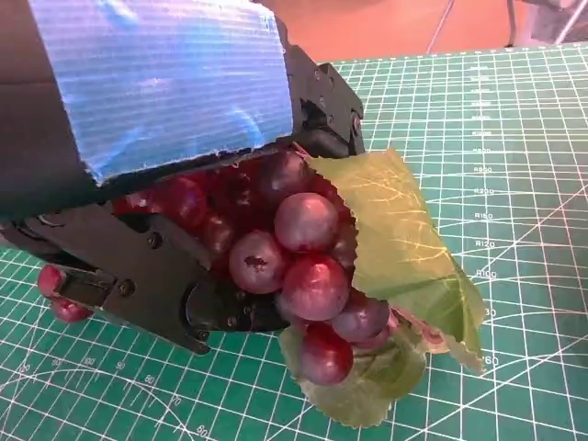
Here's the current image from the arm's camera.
How far back from the lens is the grapes at (294,253) (cm)? Round it.
10cm
Seen from the camera, which is farther off, the point at (395,299) or the point at (351,421)?
The point at (351,421)
How much is the distance from the point at (569,334) to the grapes at (294,253) (cm)? Round it.
10cm
Any idea how far the point at (351,421) is from the point at (395,299) (cm)? Round it.
5cm
Need the closer of the point at (569,334) and the point at (518,145) to the camera.
The point at (569,334)
Tell me the distance from the viewpoint to the point at (412,142). (in cm) Round it.
21cm
How much distance separates the camera from the point at (313,300) (cm)? Round it.
9cm
